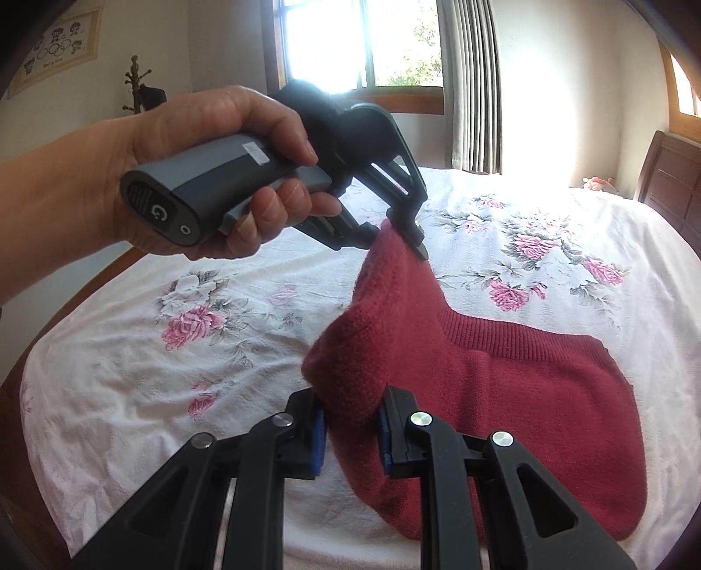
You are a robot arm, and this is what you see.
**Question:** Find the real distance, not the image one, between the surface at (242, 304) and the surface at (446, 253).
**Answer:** ~452 mm

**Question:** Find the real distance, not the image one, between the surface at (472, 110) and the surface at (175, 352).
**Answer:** ~1751 mm

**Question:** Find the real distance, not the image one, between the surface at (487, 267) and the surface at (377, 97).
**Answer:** ~1644 mm

